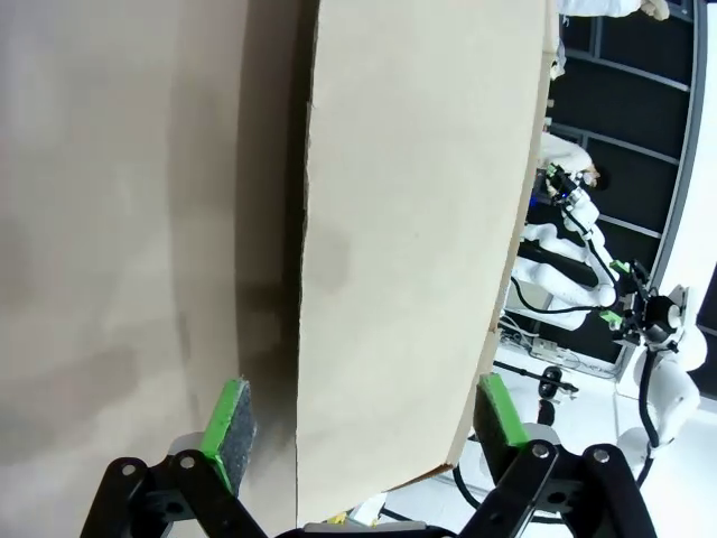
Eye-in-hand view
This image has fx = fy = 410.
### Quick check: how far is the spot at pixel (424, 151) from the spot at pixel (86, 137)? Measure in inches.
Approximately 4.9 in.

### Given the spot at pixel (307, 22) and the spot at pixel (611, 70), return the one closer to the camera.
The spot at pixel (307, 22).

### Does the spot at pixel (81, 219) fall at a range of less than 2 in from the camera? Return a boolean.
False

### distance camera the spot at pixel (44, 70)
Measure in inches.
Approximately 2.9 in.

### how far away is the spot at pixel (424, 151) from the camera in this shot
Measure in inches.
Approximately 6.3 in.

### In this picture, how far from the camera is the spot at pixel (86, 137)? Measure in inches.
Approximately 3.6 in.

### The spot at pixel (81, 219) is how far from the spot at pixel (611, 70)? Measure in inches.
Approximately 187.2 in.

